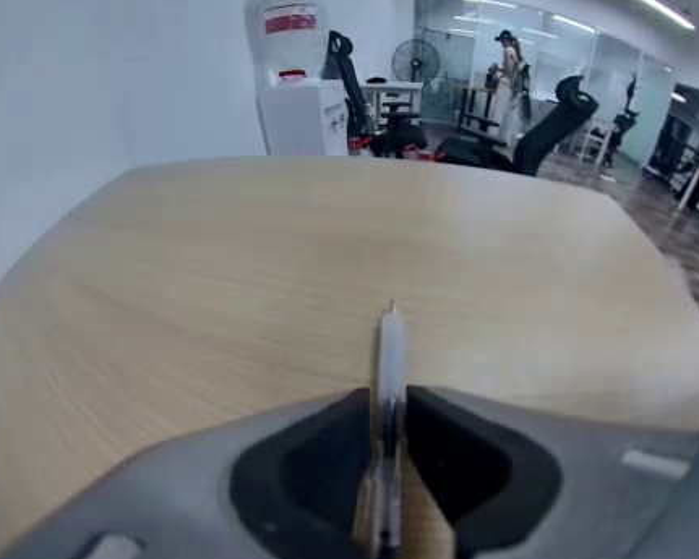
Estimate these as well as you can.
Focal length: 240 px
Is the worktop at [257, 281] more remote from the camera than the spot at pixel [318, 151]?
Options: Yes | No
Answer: No
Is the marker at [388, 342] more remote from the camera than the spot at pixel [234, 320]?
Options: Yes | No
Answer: No
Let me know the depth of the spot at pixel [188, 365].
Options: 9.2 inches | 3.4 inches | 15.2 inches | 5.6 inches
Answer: 5.6 inches
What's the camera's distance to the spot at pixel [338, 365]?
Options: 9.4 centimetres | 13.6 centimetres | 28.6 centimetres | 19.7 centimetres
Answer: 13.6 centimetres
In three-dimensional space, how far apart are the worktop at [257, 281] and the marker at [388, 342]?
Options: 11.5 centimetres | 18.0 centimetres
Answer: 11.5 centimetres
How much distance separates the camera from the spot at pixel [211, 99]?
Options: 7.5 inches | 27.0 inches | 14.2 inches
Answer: 27.0 inches
